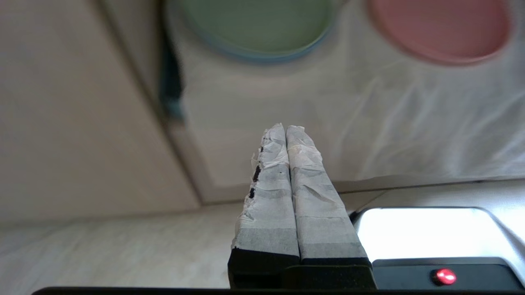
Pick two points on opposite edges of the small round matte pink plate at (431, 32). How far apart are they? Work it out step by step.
Physical size ≈ 18.8 cm
Opposite edges: (381, 32), (510, 32)
Apparent size = 510 − 381 = 129 px
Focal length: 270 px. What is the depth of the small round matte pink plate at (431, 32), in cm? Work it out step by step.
Depth = focal length × physical size / apparent size = 270 × 18.8 / 129 = 39.3 cm
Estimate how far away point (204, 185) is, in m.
0.565
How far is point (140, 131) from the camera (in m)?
0.324
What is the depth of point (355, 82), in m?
0.342
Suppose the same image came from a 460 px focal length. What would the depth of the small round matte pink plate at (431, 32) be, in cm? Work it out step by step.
Depth = focal length × physical size / apparent size = 460 × 18.8 / 129 = 67.0 cm
